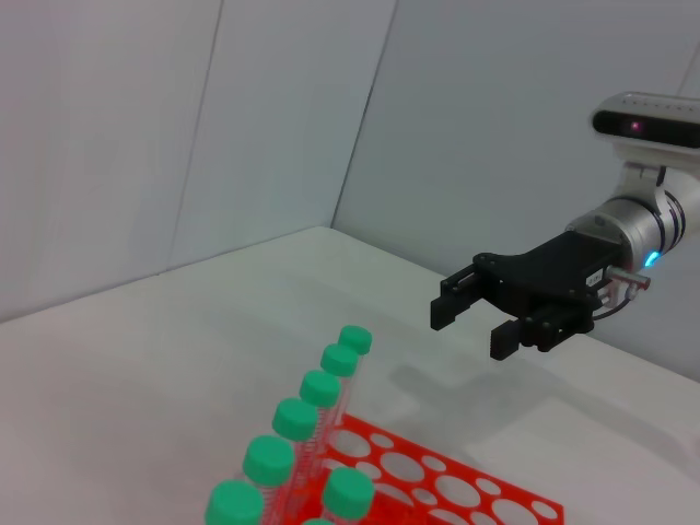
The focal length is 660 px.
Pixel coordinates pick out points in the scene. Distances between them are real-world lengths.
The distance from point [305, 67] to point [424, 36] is 0.233 m.
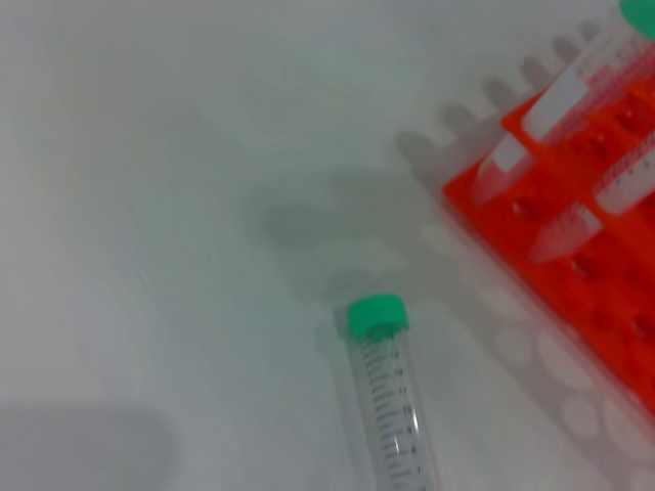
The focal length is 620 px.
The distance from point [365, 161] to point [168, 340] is 0.116 m.
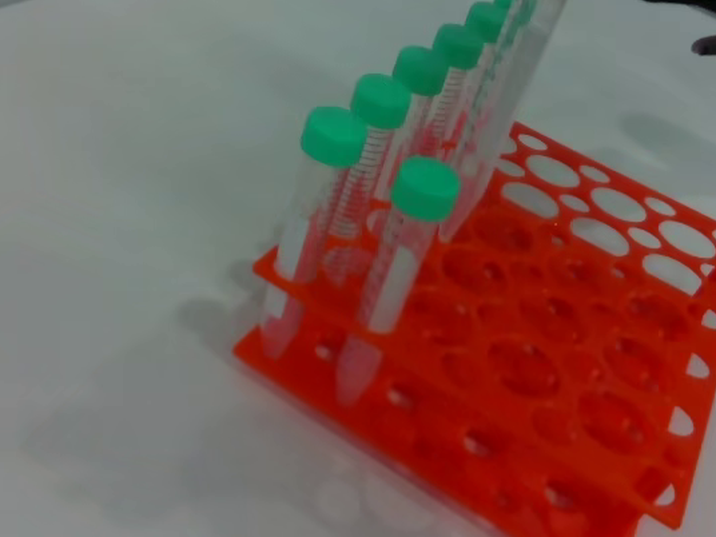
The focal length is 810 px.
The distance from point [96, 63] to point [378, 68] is 0.189 m.
